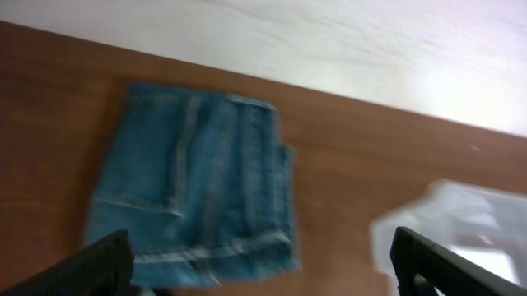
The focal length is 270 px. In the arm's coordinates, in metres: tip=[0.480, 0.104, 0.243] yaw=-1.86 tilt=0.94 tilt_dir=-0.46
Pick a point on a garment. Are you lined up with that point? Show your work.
Garment: pixel (193, 189)
Going straight down, the gripper lands at: (216, 266)
Offset right in the image ≈ -0.032 m
Offset up in the image ≈ 0.077 m
Image right, in the arm's axes = (cos(yaw), sin(yaw)) = (cos(-1.86), sin(-1.86)) = (-0.285, -0.958)
Image up, in the arm's axes = (-sin(yaw), cos(yaw)) = (0.958, -0.285)
Move = offset right × image right + offset up × image up = -0.032 × (-0.285, -0.958) + 0.077 × (0.958, -0.285) = (0.083, 0.009) m
Target = tip + move = (0.480, 0.104) + (0.083, 0.009) = (0.563, 0.113) m
Distance to move = √(0.083² + 0.009²) = 0.083 m
Lined up (within 0.02 m)? 0.083 ≥ 0.02, so no
